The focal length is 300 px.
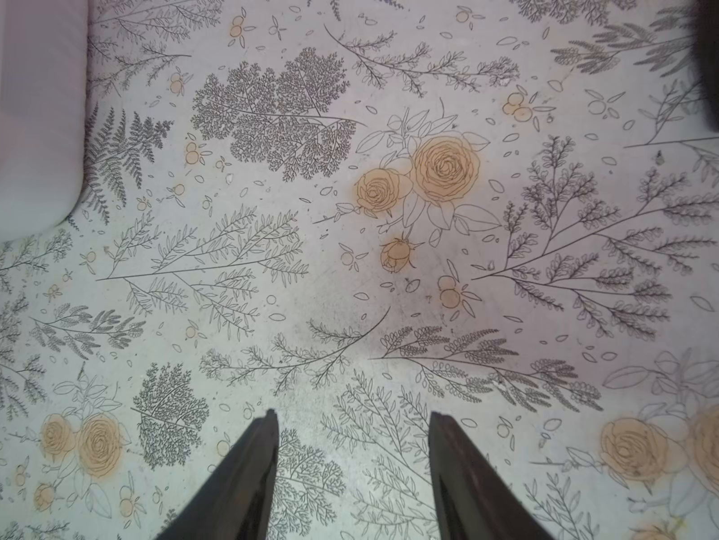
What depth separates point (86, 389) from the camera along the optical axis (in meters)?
0.21

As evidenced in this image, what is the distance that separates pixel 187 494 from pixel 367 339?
149mm

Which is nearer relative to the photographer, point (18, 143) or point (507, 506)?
point (507, 506)

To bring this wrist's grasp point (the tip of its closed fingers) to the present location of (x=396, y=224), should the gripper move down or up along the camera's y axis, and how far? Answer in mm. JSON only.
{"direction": "up", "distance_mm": 75}

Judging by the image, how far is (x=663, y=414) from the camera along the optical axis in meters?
0.15

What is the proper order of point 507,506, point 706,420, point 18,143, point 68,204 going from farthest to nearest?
point 68,204, point 18,143, point 706,420, point 507,506

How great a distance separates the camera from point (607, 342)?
0.516ft

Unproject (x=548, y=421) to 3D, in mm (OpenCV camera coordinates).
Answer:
(95, 71, 159)

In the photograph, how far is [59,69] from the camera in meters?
0.22

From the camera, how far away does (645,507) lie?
0.15 m

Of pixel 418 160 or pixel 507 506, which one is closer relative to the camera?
pixel 507 506

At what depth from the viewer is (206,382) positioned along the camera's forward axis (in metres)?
0.20

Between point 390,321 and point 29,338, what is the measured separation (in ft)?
0.93

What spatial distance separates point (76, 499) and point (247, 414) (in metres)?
0.14

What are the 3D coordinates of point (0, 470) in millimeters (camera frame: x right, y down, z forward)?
(-272, 142, 221)

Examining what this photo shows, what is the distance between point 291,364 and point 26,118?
24.0 centimetres

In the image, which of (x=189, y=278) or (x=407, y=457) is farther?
(x=189, y=278)

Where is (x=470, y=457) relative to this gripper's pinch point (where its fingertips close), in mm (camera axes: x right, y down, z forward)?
(30, -6, -19)

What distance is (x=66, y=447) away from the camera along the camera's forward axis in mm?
212

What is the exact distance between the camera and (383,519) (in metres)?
0.17

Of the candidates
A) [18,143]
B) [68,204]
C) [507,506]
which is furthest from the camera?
[68,204]

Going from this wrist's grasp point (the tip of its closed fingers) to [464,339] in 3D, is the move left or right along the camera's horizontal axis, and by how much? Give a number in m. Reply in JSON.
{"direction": "right", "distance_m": 0.061}

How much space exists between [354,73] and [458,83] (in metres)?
0.07

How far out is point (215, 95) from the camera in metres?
0.22

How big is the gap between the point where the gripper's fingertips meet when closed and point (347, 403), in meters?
0.09

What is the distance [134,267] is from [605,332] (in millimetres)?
299

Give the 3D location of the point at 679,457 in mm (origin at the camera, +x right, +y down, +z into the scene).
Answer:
(148, 81, 147)
